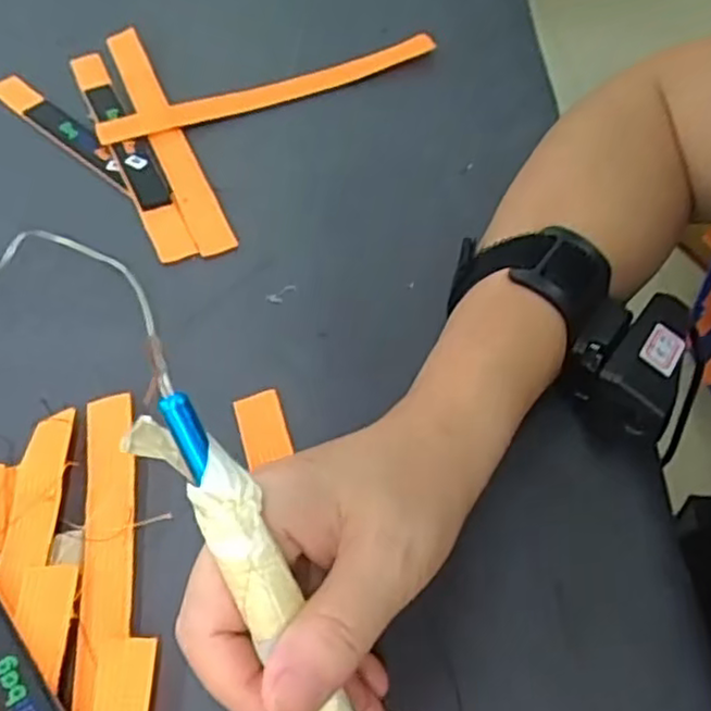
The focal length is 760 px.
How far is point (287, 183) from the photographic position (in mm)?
444

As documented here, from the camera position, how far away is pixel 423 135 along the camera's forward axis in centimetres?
45.5

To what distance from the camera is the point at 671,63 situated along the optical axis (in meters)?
0.36

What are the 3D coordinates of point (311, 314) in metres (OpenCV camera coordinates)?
(-0.022, -0.020, 0.380)

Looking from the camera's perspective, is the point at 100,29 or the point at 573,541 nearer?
the point at 573,541

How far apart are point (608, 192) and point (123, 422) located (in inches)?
9.34

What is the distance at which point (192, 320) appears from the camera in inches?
15.00

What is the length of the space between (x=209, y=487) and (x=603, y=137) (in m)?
0.25

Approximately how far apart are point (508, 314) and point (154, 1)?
68.0 centimetres

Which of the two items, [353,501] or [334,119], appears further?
[334,119]

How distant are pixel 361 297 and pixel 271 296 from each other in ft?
0.15

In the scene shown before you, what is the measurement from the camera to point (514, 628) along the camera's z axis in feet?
0.90

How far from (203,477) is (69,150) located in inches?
13.18

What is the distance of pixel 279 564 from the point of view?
8.64 inches

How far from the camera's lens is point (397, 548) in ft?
0.76

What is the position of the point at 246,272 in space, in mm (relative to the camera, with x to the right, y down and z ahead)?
(-58, -44, 400)

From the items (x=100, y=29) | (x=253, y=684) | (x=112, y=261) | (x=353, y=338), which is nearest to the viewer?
(x=253, y=684)

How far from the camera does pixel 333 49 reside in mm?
964

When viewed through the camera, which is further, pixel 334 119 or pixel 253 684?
pixel 334 119

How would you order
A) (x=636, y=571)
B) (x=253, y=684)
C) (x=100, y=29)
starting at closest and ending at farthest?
(x=253, y=684) → (x=636, y=571) → (x=100, y=29)

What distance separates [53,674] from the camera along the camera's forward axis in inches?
10.70

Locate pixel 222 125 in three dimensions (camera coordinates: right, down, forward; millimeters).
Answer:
(-85, -146, 480)

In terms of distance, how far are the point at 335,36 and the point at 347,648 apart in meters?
0.88
